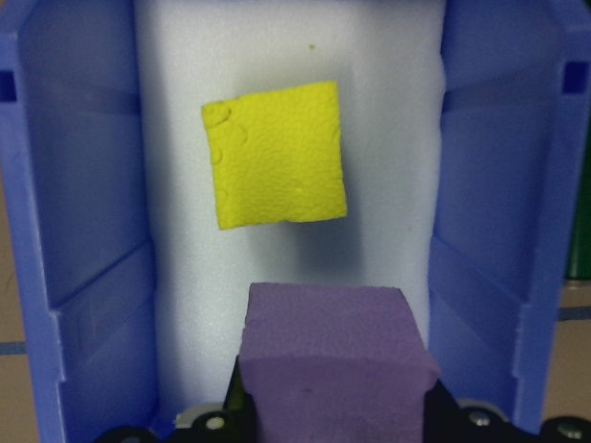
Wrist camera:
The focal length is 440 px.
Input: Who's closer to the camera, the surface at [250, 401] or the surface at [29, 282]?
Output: The surface at [250, 401] is nearer the lens.
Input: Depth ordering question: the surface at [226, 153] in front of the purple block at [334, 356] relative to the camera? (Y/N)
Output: N
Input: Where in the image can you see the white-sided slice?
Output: This photo doesn't show any white-sided slice.
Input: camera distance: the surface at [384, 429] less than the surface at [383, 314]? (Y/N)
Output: Y
